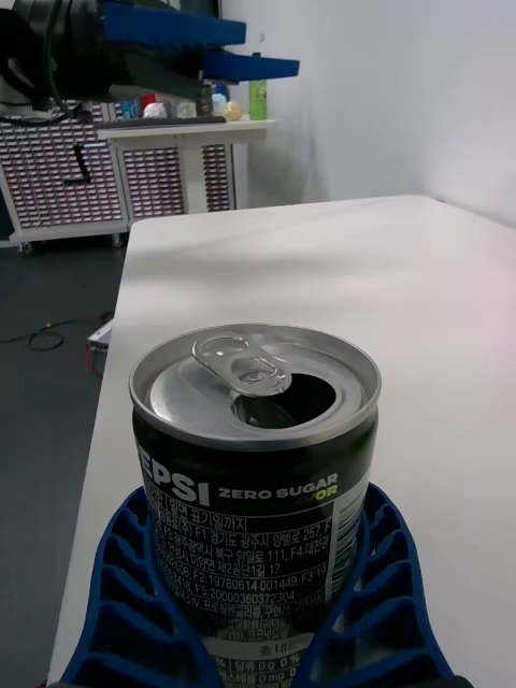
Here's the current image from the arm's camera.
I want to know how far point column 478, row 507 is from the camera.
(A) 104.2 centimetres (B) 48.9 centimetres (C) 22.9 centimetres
C
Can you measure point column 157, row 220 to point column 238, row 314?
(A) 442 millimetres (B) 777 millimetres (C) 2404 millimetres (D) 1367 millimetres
A
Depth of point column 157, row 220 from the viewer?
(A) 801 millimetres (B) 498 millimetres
A
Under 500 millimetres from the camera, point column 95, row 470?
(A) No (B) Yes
B
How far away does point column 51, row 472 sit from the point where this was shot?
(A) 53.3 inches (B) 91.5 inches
A
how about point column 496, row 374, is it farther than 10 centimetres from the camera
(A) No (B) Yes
B
